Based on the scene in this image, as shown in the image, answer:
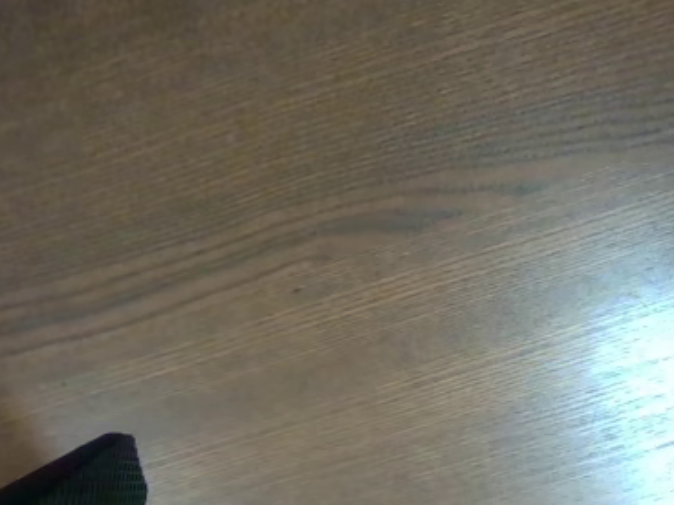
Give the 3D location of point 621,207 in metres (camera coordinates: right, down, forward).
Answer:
(0.128, -0.020, 0.251)

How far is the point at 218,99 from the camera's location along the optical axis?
0.252 m

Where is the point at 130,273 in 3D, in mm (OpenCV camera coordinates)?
(-88, 9, 276)

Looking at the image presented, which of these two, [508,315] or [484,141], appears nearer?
[484,141]

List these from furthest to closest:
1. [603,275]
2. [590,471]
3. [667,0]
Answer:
1. [590,471]
2. [603,275]
3. [667,0]

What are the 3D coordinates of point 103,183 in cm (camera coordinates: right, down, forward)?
(-9.6, -2.9, 26.5)

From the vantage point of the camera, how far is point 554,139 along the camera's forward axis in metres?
0.246

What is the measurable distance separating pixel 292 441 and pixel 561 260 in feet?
0.510

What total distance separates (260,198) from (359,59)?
0.236 ft

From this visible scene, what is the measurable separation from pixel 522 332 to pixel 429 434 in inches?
2.73

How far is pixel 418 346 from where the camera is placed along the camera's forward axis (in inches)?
10.90

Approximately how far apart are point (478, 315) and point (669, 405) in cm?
11.2

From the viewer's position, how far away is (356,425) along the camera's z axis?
29.1 centimetres

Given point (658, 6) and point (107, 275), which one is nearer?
point (658, 6)

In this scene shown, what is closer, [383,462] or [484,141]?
[484,141]

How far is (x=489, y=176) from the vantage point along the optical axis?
25.2cm

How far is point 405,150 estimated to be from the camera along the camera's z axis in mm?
252

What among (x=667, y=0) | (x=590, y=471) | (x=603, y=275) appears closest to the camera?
(x=667, y=0)

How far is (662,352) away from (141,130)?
257mm

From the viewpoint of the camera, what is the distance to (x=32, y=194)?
269 millimetres

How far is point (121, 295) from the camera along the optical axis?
10.99 inches

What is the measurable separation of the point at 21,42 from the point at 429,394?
22.7cm

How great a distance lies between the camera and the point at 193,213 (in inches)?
10.48
